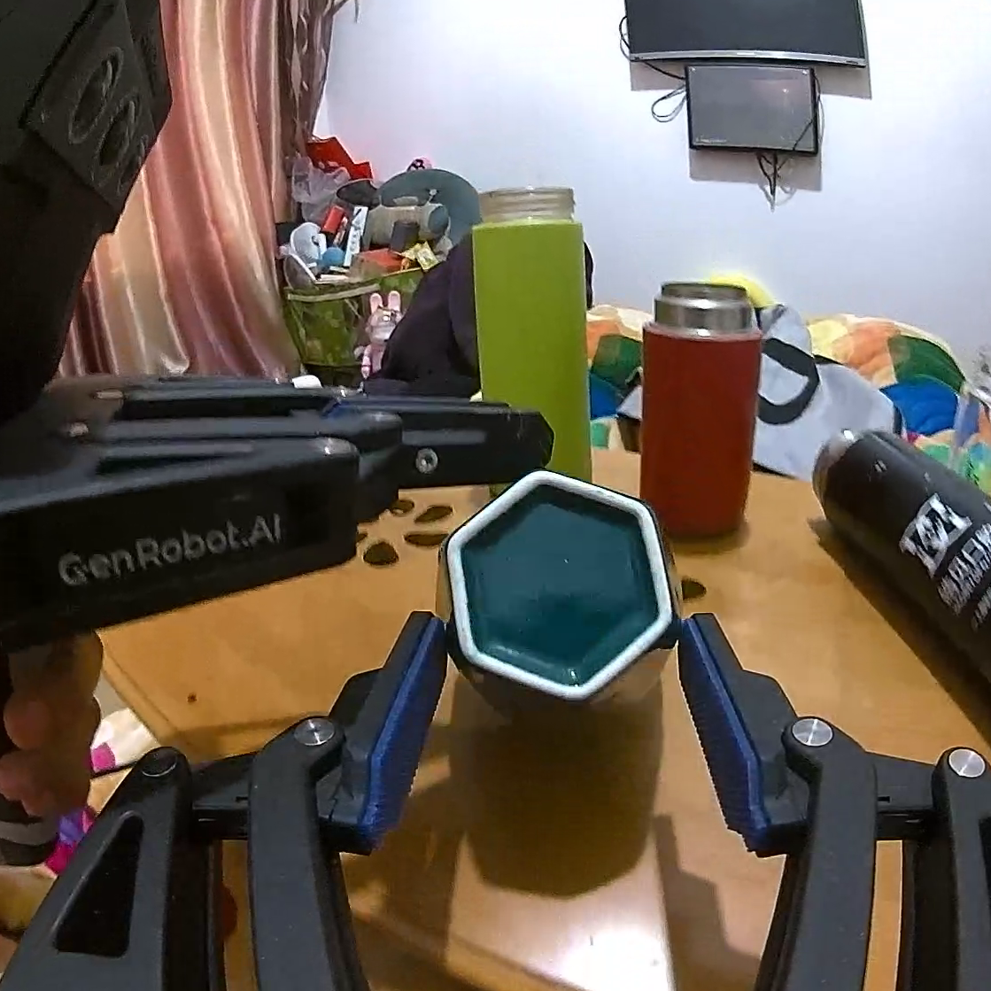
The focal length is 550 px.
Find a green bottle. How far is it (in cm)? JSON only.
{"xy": [531, 293], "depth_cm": 27.3}
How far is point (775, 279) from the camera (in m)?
1.554
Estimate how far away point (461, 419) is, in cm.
12.4
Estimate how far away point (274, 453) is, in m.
0.074
